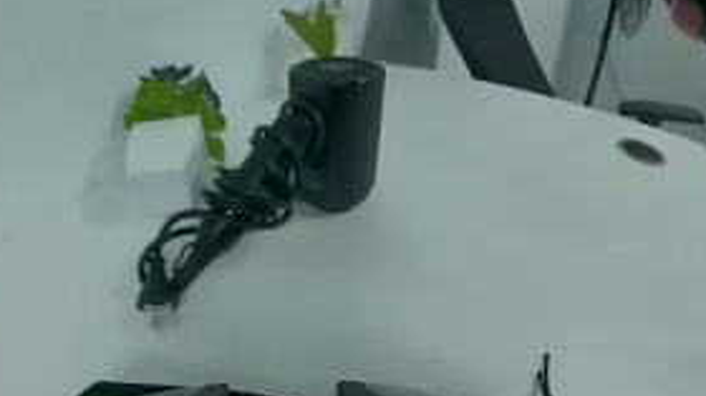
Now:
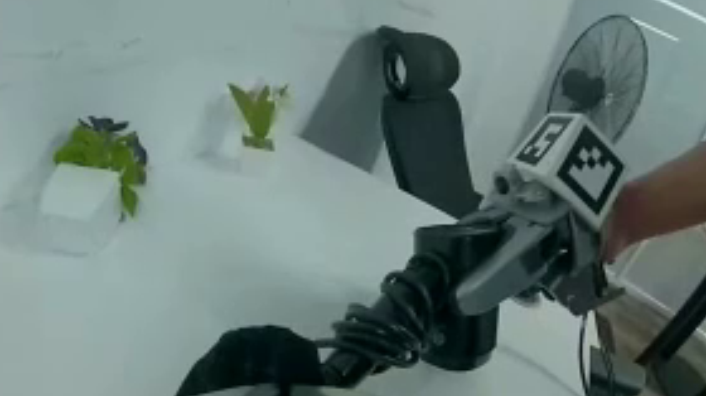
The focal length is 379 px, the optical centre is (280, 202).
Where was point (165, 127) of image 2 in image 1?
[229, 67]
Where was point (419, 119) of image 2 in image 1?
[475, 8]
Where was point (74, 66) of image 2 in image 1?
[120, 22]
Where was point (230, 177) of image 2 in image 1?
hidden
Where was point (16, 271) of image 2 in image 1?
[118, 245]
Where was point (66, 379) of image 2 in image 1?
[210, 339]
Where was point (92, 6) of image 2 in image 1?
out of view
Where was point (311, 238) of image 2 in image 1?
[414, 142]
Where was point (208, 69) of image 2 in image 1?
out of view
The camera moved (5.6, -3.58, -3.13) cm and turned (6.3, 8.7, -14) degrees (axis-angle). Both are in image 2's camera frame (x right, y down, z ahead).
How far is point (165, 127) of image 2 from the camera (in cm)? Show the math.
In image 1: (229, 67)
Lens distortion: small
Corrected for the turn = (229, 67) rotated by (-6.3, -8.7, 14) degrees = (201, 94)
Parallax in x = 201 - 165 = 36 px
Pixels from centre = 201 - 280 = -79 px
Depth = (focal length × move right - pixels from centre × move ahead) / parallax = (379 × 5.6 - (-79) × (-3.13)) / 36 = (2122.4 - 247.27) / 36 = 1875.13 / 36 = 52.1 cm
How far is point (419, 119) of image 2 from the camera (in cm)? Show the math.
In image 1: (475, 8)
Lens distortion: too large to triangulate
Depth ≈ 81.1 cm
